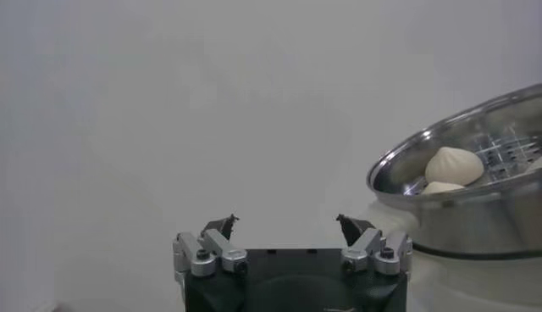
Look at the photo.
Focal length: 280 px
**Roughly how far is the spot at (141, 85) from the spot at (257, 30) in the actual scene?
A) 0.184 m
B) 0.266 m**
B

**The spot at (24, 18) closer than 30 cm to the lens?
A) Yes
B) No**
B

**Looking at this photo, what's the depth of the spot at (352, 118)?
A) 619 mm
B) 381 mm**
A

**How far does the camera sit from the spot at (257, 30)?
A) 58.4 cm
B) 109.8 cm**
A

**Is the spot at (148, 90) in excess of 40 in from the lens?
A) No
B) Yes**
A

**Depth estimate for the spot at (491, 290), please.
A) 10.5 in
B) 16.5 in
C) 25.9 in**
A

